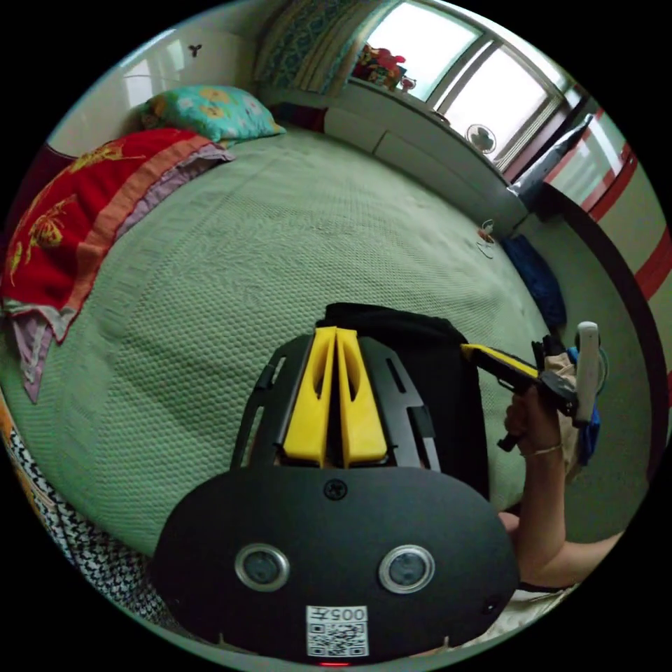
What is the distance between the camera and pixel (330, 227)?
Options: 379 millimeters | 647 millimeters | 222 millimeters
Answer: 379 millimeters
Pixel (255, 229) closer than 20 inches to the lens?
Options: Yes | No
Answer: Yes
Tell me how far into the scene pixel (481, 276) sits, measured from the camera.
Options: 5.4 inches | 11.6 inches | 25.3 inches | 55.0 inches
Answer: 25.3 inches
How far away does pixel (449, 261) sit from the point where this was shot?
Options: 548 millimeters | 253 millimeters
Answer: 548 millimeters
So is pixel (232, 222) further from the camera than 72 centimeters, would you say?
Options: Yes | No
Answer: No
